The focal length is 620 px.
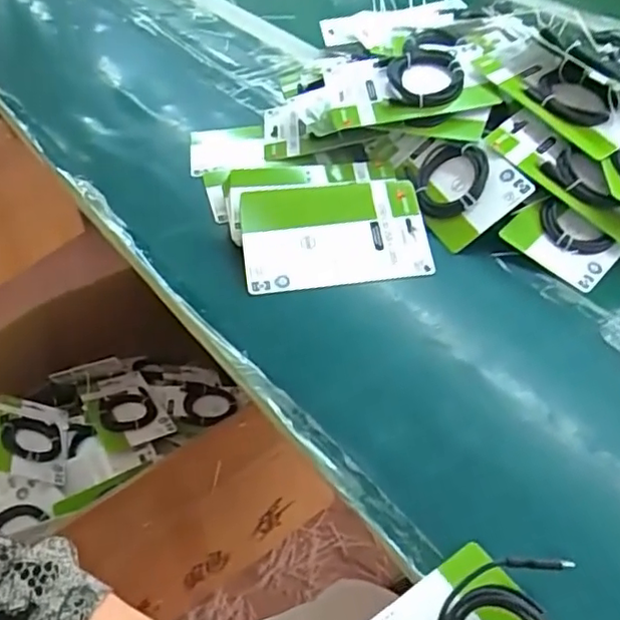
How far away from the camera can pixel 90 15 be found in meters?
1.145

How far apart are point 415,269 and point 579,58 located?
28.8 centimetres

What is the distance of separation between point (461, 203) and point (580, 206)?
115 millimetres

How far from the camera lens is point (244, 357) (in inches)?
20.70

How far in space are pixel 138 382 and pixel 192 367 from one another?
0.100 meters

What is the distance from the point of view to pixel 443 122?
0.682 metres

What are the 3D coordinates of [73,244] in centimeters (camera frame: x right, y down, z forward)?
(-71.4, -19.8, 187.2)

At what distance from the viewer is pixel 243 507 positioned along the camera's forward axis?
37.93 inches

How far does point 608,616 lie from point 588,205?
0.389m

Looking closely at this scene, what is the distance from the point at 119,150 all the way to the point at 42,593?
57.9cm

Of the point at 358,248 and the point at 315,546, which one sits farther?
the point at 315,546

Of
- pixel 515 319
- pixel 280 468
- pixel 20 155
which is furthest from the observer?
pixel 20 155

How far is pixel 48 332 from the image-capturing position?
0.946 metres

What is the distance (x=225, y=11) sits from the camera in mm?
1061

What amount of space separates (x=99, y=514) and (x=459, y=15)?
79.6cm

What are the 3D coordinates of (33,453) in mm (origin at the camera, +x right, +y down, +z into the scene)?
(-366, 190, 820)

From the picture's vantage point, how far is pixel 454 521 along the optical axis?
0.425 meters

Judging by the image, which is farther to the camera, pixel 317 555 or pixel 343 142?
pixel 317 555

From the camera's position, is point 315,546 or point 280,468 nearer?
point 280,468

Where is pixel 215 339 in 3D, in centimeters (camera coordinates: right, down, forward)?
(-8.1, 2.5, 52.9)

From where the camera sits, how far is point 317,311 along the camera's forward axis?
22.82 inches

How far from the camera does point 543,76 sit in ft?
2.254

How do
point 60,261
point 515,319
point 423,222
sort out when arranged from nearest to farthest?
point 515,319
point 423,222
point 60,261
